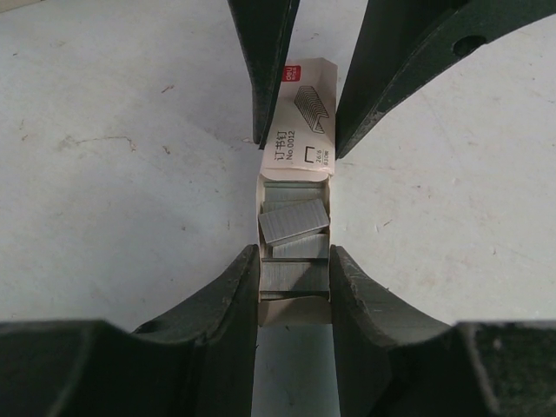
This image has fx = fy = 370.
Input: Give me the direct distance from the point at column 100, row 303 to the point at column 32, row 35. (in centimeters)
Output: 17.1 cm
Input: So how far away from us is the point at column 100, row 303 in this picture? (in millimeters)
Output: 157 mm
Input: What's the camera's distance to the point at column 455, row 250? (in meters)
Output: 0.148 m
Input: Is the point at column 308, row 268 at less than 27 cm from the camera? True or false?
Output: true
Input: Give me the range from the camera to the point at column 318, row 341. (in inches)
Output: 5.5 in
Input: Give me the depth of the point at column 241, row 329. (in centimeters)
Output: 8.5 cm
